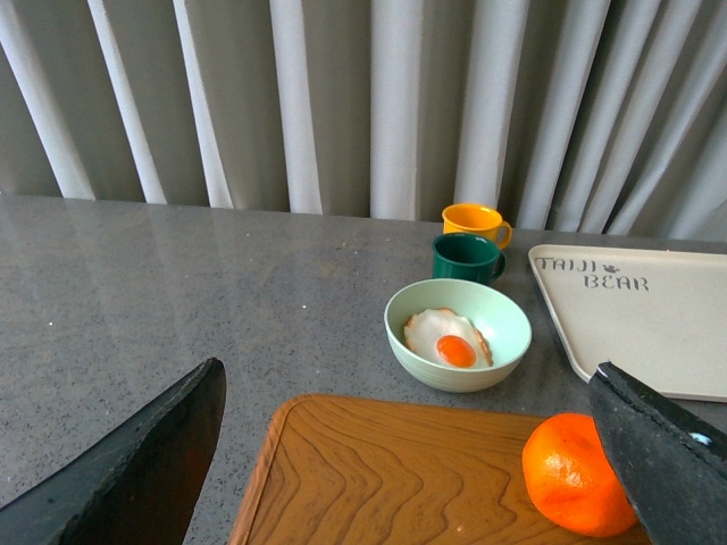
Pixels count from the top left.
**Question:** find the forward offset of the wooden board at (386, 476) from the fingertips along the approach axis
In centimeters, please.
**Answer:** Roughly 12.7cm ahead of the tips.

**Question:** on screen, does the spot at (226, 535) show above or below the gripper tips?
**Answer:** The spot at (226, 535) appears below the gripper tips in the photo.

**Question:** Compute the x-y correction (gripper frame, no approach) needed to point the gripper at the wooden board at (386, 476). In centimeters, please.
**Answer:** It's 0.8cm right and 20.8cm down.

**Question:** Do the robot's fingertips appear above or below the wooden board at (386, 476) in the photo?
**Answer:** In the photo, the robot's fingertips are above the wooden board at (386, 476).

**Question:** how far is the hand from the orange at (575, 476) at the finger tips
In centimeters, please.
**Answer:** approx 21.9cm

